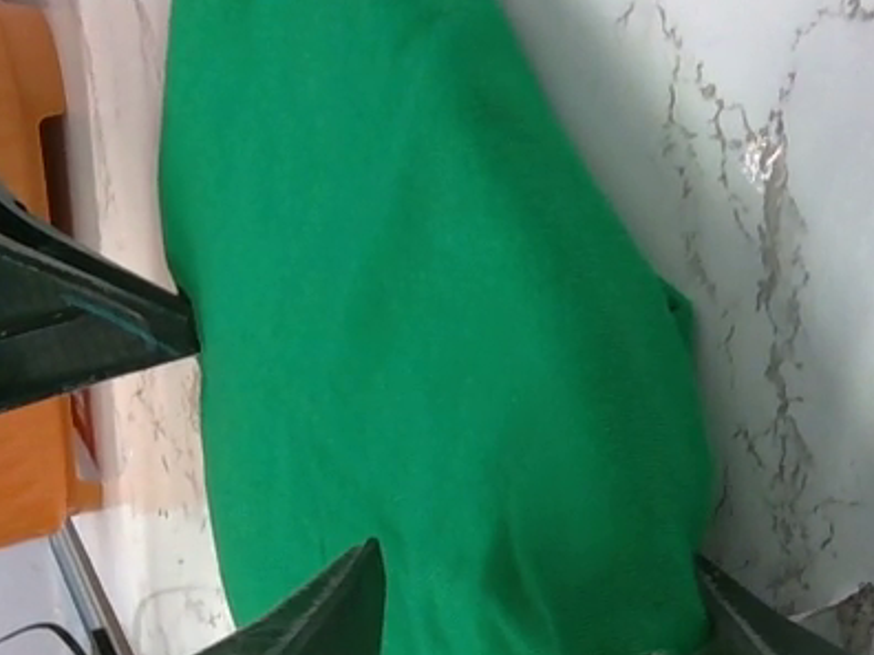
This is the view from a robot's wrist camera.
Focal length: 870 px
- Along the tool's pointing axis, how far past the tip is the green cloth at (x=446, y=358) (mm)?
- 40 millimeters
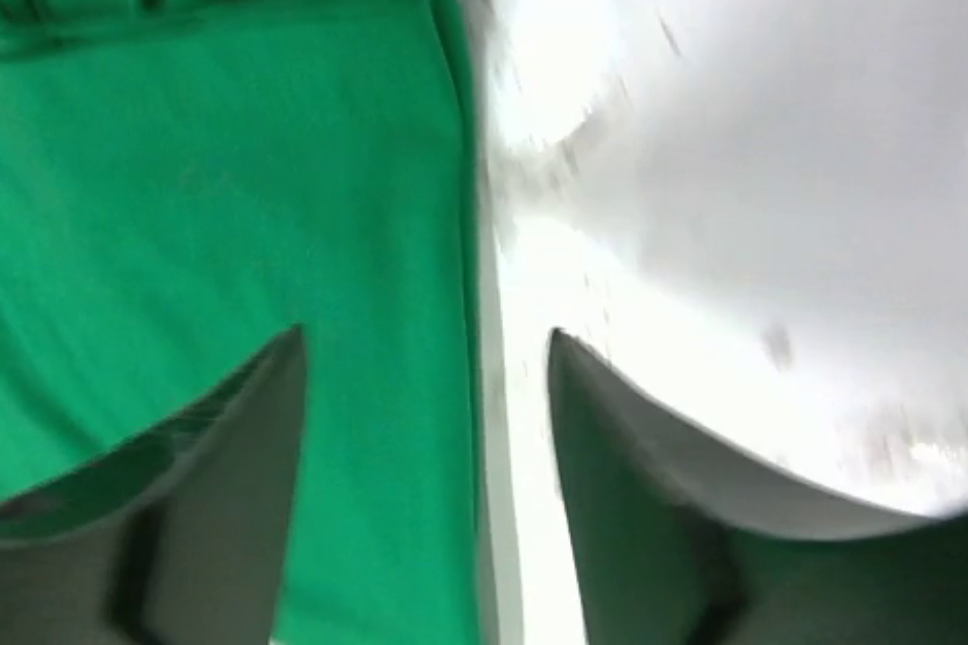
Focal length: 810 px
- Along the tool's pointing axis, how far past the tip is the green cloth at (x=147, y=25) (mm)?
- 83 millimeters
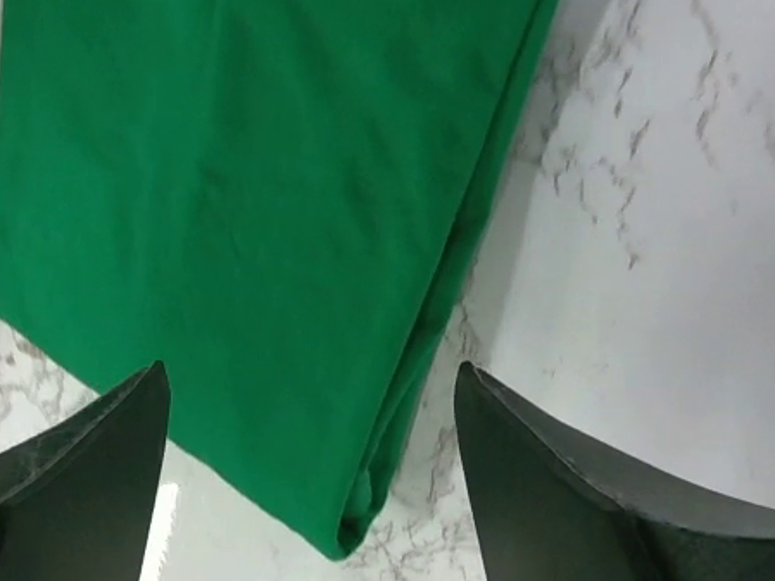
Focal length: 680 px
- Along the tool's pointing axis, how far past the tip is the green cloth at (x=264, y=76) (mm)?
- 113 millimeters
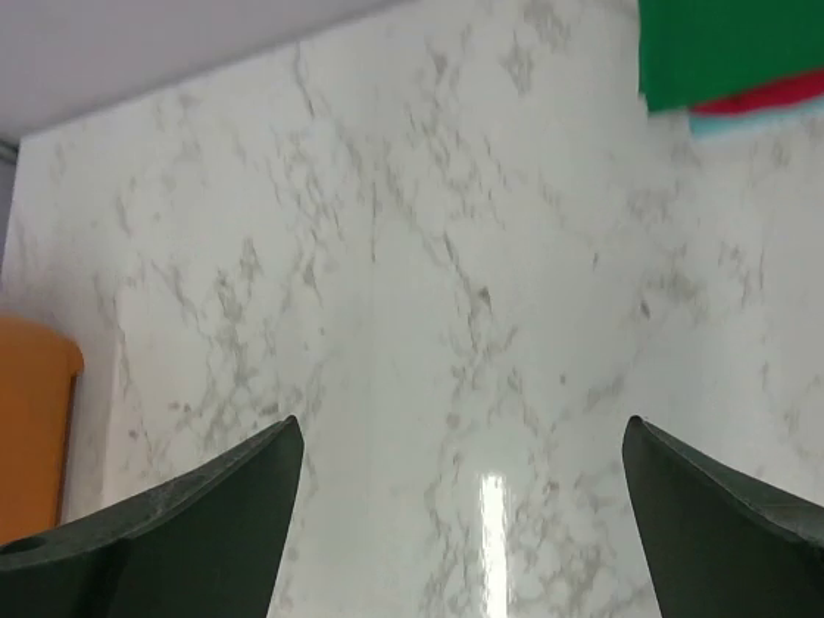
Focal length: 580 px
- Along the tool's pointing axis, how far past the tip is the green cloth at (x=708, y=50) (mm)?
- 344 millimeters
